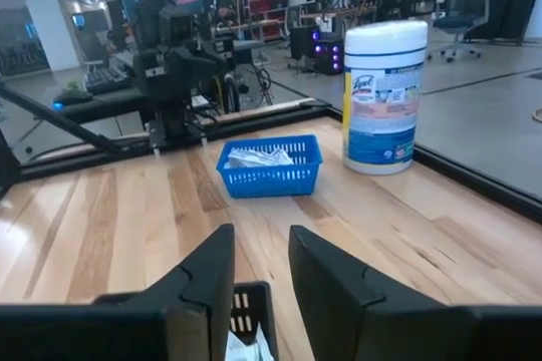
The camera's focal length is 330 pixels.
Q: Is the blue tray near (274, 181)'s width under 0.2 m? (yes/no)
A: yes
Q: Find the distance between the blue tray near (274, 181) and the camera. (Unit: meters)
A: roughly 0.471 m
